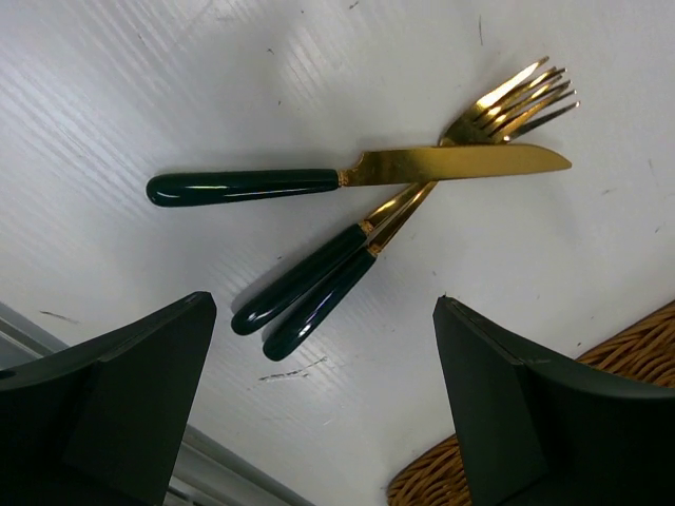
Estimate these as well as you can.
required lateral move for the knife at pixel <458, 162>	right
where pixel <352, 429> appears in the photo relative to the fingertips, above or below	below
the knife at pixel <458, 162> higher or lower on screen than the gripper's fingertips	higher
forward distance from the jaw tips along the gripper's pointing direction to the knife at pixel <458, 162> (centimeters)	7.4
